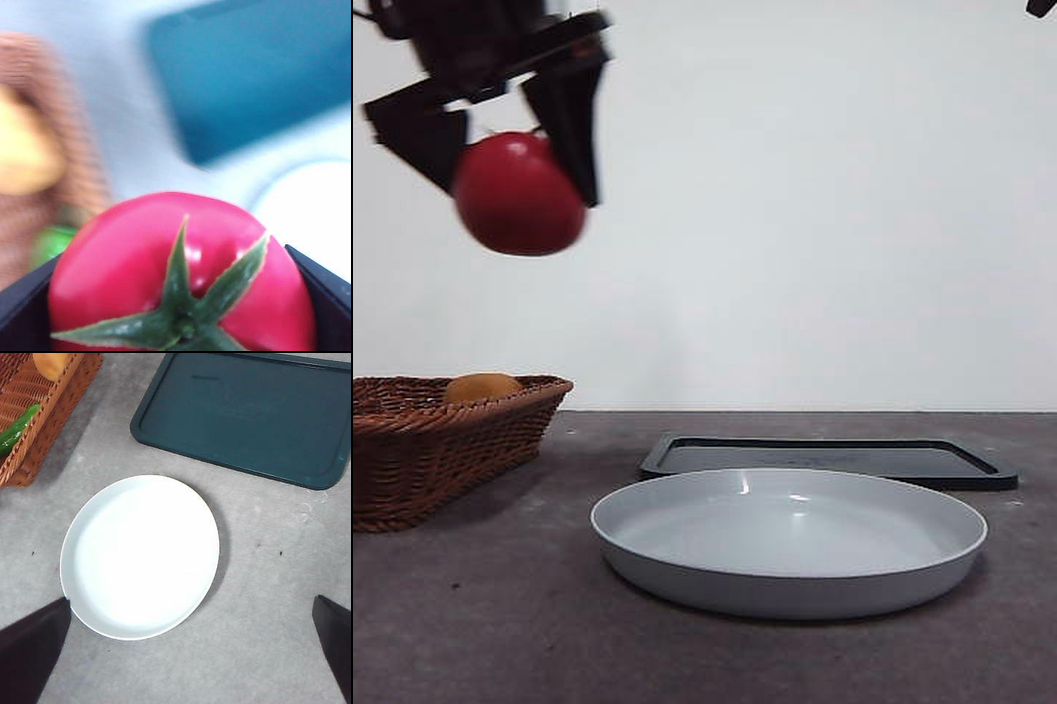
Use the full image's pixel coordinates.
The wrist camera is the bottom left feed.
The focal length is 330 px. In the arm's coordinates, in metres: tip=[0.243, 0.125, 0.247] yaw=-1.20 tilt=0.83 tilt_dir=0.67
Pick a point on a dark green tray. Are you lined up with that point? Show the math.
Dark green tray: at (254, 415)
Spot straight below the gripper: (259, 647)
Gap right in the picture: about 0.015 m
Gap up in the picture: about 0.266 m
Picture right, in the arm's axes = (cos(yaw), sin(yaw)) = (cos(-1.20), sin(-1.20)) = (0.362, -0.932)
Picture up, in the arm's axes = (-sin(yaw), cos(yaw)) = (0.932, 0.362)
Move = gap right * picture right + gap up * picture up = 0.015 * (0.362, -0.932) + 0.266 * (0.932, 0.362) = (0.253, 0.082) m
New position = tip + move = (0.243, 0.125) + (0.253, 0.082) = (0.496, 0.207) m
Distance to move = sqrt(0.253^2 + 0.082^2) = 0.266 m
Lined up (within 0.02 m)? 0.266 >= 0.02, so no
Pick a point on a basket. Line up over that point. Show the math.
Basket: at (21, 419)
Spot straight below the gripper: (259, 647)
Gap right in the picture: about -0.270 m
Gap up in the picture: about 0.269 m
Picture right, in the arm's axes = (cos(yaw), sin(yaw)) = (cos(-1.20), sin(-1.20)) = (0.362, -0.932)
Picture up, in the arm's axes = (-sin(yaw), cos(yaw)) = (0.932, 0.362)
Move = gap right * picture right + gap up * picture up = -0.270 * (0.362, -0.932) + 0.269 * (0.932, 0.362) = (0.153, 0.349) m
New position = tip + move = (0.243, 0.125) + (0.153, 0.349) = (0.396, 0.474) m
Distance to move = sqrt(0.153^2 + 0.349^2) = 0.381 m
Lined up before the move (within 0.02 m)? 0.381 >= 0.02, so no
